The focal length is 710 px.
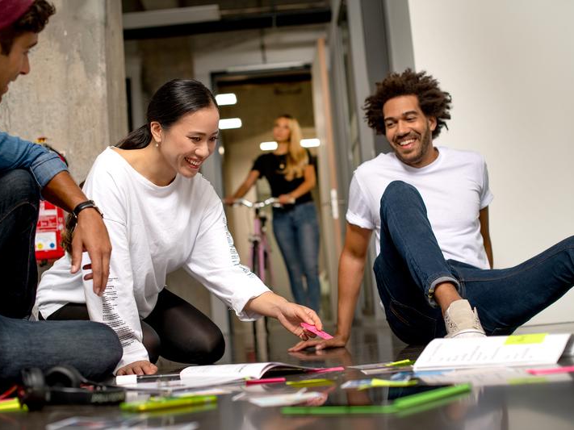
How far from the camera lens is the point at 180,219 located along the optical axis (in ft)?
7.30

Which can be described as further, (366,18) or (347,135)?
(347,135)

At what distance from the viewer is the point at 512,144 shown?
346 cm

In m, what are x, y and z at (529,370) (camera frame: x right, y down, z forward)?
(0.44, 0.28, 1.27)

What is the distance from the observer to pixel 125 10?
23.0 ft

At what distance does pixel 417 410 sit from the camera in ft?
3.12

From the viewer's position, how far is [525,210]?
345cm

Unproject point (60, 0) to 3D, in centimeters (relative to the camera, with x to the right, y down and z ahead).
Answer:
(-114, -108, 357)

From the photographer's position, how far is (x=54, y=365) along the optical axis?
4.95 ft

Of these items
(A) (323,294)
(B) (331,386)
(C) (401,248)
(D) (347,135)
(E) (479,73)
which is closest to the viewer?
(B) (331,386)

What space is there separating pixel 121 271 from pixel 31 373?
78 centimetres

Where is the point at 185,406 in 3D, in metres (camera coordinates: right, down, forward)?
(-0.16, 0.30, 1.12)

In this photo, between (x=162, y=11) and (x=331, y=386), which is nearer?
(x=331, y=386)

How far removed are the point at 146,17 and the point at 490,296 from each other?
511 centimetres

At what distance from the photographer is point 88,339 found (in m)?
1.62

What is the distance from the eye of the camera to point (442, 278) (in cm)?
177

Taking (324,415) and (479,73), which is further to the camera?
(479,73)

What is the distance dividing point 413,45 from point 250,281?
1.81 m

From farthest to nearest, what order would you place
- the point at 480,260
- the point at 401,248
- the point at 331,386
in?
1. the point at 480,260
2. the point at 401,248
3. the point at 331,386

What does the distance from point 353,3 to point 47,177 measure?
314cm

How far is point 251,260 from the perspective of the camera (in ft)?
19.6

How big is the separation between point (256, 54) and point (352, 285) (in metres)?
4.51

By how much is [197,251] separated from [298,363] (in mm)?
531
